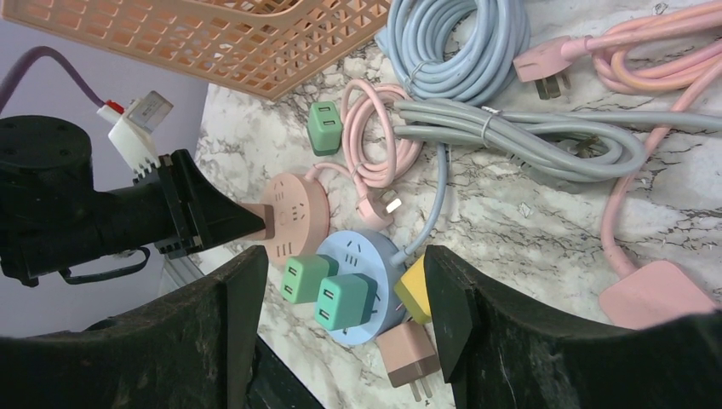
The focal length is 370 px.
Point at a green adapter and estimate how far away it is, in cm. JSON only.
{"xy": [309, 268], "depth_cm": 33.2}
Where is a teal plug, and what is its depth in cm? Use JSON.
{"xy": [324, 127], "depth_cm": 37.2}
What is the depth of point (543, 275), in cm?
25.8
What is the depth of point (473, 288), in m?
0.096
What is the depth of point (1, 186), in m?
0.234
